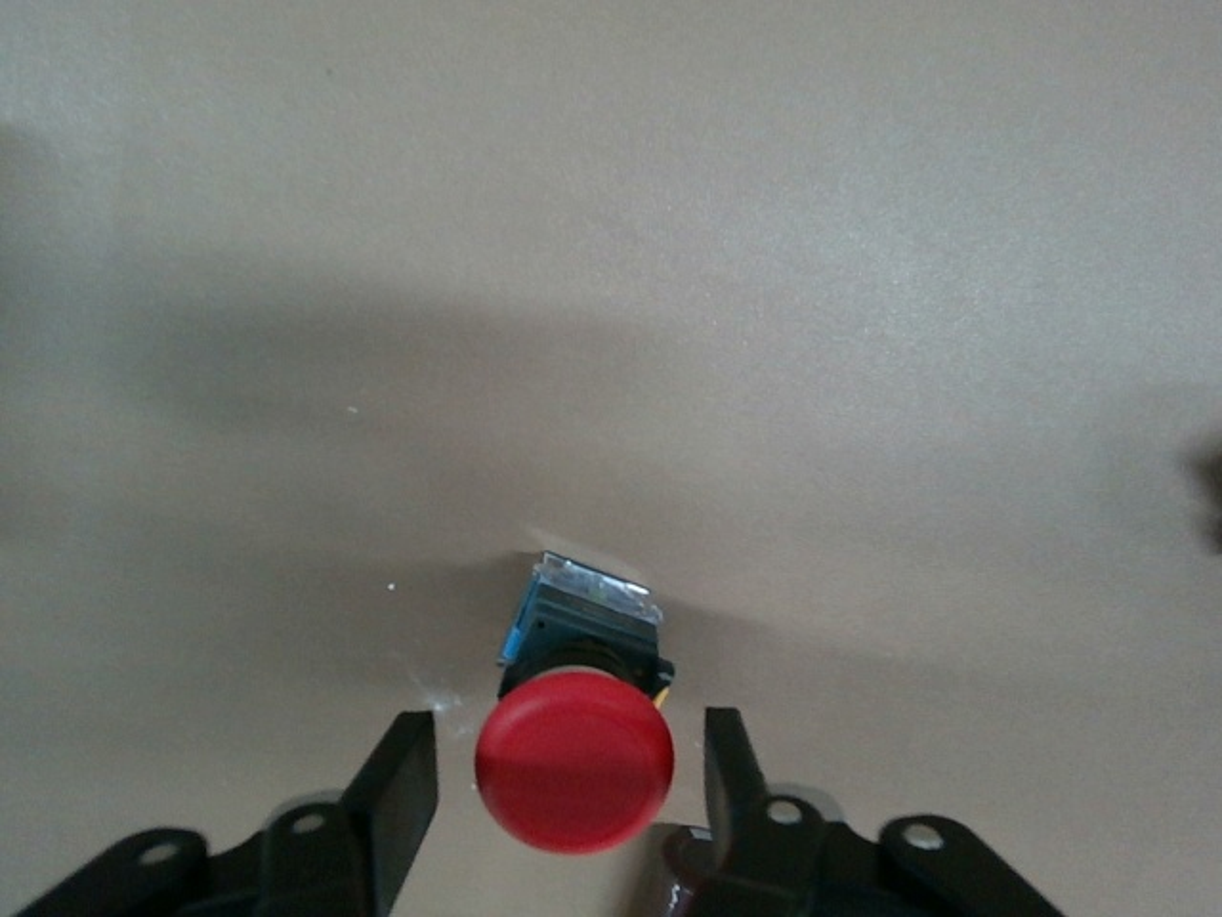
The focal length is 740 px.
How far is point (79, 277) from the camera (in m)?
0.187
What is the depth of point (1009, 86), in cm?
18.5
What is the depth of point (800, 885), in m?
0.092
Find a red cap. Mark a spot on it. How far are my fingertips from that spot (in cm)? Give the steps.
Where the fingertips would meet: at (570, 746), depth ≈ 16.4 cm
Red cap: at (575, 753), depth ≈ 13.6 cm
Ahead = object depth - fingertip depth = 13.6 - 16.4 = -2.8 cm
Right of the fingertips ≈ 0.3 cm
Down from the fingertips ≈ -0.9 cm
Distance = sqrt(ahead^2 + right^2 + down^2) = sqrt((-2.8)^2 + 0.3^2 + (-0.9)^2) = 3.0 cm
